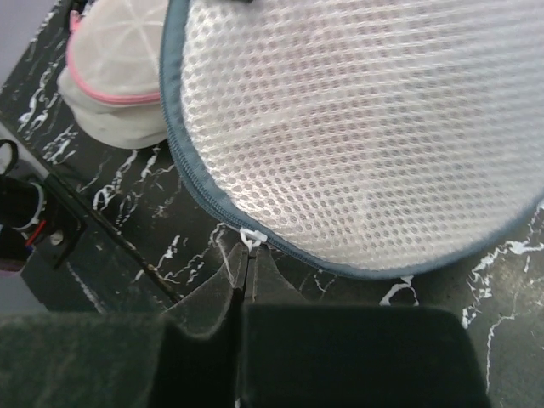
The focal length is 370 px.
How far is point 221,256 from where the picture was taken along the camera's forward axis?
36.0 cm

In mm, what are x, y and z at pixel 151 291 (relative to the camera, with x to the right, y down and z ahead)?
(-126, 92, 384)

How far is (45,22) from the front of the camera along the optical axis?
0.630 meters

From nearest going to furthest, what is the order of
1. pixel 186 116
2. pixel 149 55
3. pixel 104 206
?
pixel 186 116 < pixel 149 55 < pixel 104 206

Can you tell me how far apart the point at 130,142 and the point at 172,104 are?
0.308 meters

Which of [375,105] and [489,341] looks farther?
[489,341]

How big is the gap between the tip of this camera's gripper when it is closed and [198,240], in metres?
0.238

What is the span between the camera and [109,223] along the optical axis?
43.7cm

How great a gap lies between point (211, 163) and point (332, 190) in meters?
0.051

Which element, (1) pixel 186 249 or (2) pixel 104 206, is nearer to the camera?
(1) pixel 186 249

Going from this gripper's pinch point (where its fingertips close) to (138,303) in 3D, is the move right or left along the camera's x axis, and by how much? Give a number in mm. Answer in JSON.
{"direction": "left", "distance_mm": 132}

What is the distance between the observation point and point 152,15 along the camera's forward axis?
361mm

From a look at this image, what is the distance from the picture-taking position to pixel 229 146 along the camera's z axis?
143mm

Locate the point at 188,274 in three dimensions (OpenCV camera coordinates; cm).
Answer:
(-8.5, 7.2, 37.0)

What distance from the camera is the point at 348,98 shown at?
14.5 cm

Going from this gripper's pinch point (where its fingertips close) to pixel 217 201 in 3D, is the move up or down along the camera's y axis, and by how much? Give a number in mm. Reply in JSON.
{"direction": "up", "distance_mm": 20}

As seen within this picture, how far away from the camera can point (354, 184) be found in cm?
15.3

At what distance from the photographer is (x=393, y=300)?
0.285 meters

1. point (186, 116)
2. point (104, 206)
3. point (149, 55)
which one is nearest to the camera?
point (186, 116)

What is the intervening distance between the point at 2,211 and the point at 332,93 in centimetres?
45.3

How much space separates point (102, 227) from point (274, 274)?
0.394 metres

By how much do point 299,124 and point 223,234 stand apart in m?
0.235

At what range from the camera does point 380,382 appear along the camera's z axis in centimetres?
2.9

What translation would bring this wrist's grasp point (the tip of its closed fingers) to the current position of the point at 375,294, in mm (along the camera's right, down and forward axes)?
(91, 53, 143)

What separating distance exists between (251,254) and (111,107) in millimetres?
288

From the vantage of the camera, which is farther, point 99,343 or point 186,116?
point 186,116

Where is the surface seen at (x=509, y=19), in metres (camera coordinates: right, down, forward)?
(0.088, -0.068, 0.136)
